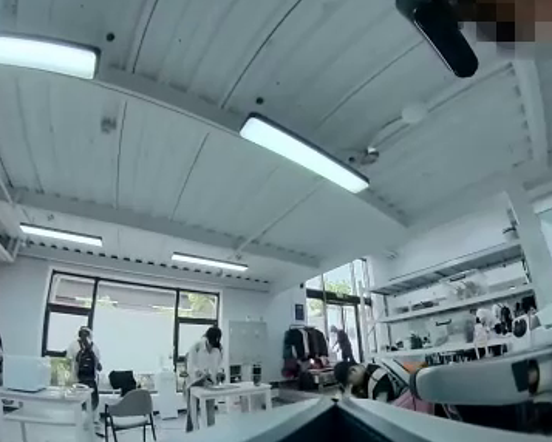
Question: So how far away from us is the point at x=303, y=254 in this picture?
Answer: ~4.32 metres

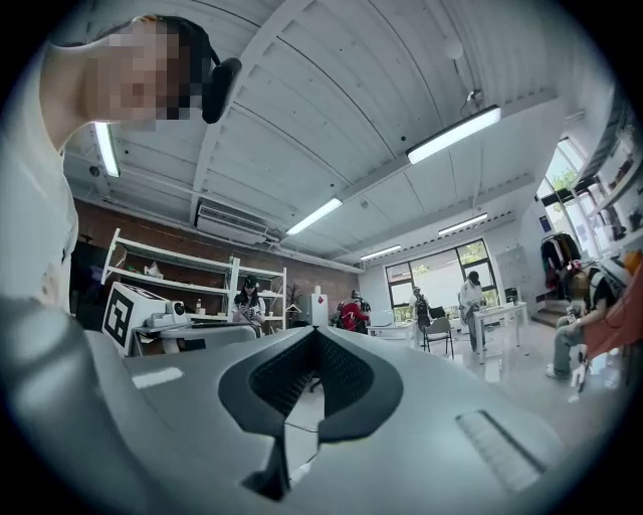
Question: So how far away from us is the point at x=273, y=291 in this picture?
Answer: ~3.46 metres

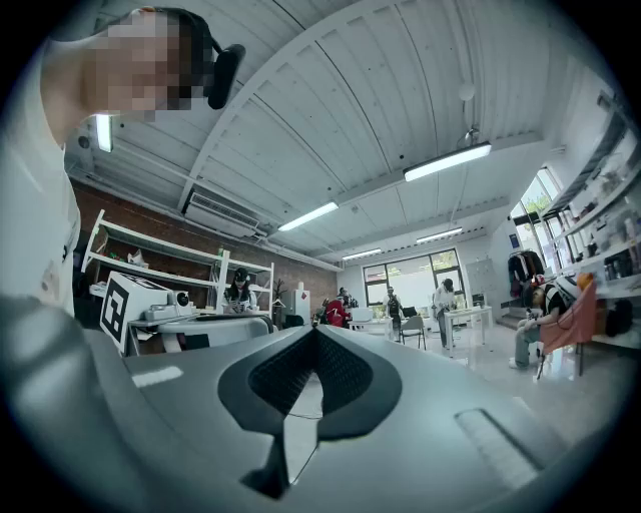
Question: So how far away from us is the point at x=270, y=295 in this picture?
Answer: ~2.90 metres

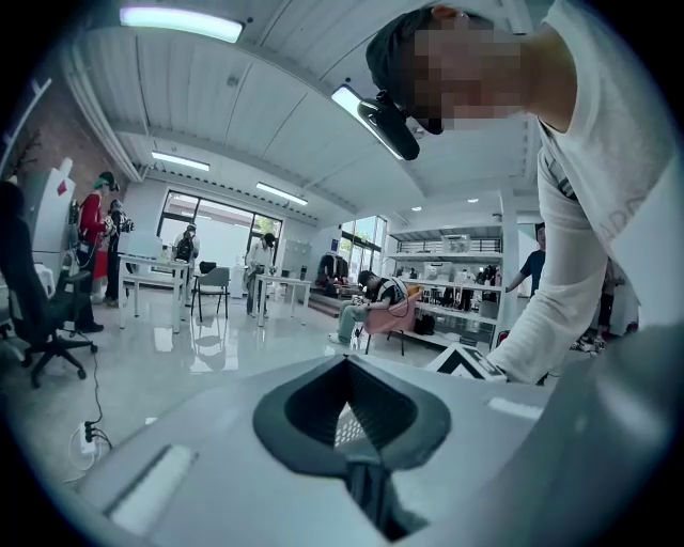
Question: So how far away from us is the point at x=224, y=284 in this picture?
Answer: ~2.06 metres

